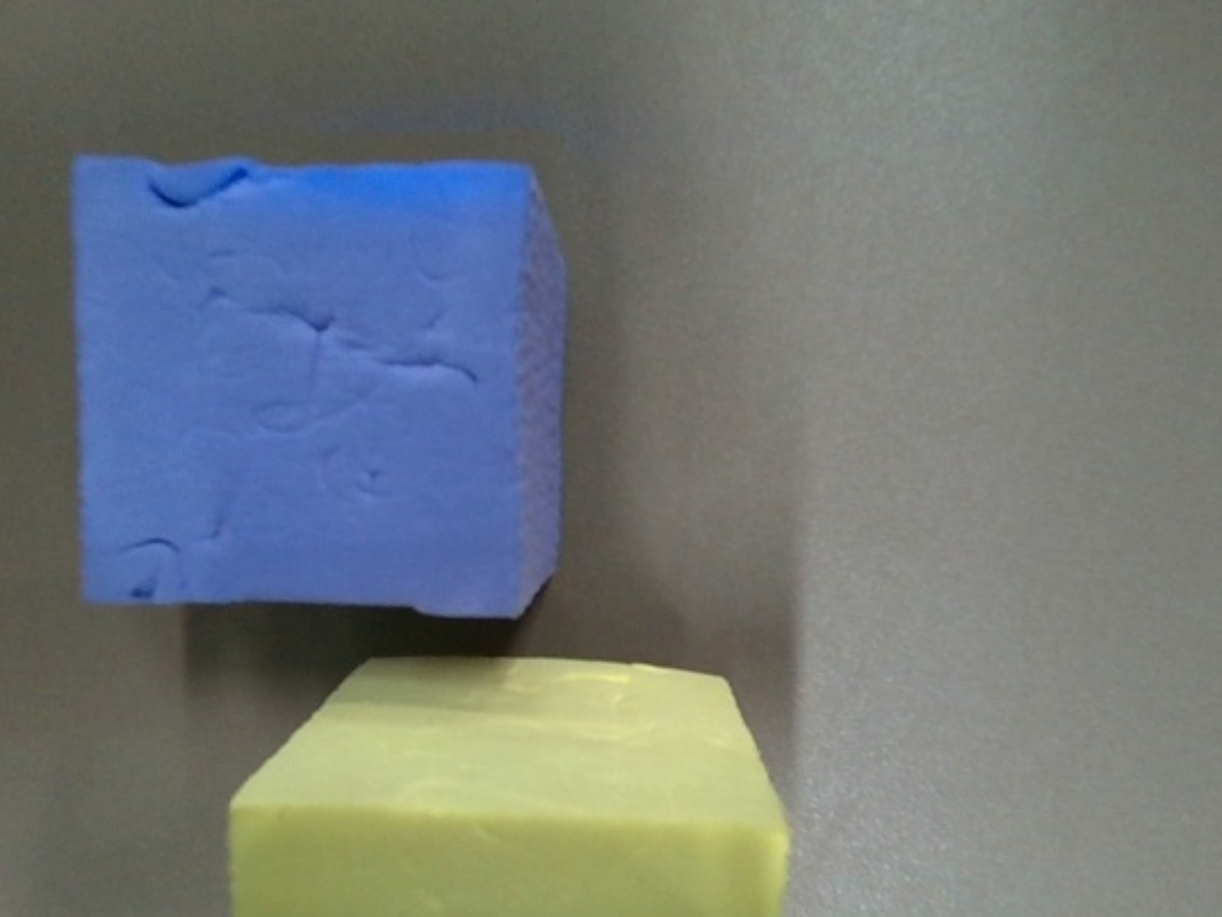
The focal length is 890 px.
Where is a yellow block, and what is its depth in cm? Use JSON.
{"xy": [511, 865], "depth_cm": 9.6}
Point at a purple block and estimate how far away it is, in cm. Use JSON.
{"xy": [320, 347], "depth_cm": 11.4}
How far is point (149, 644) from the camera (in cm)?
18.2
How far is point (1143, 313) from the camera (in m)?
0.164
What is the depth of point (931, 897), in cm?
17.5
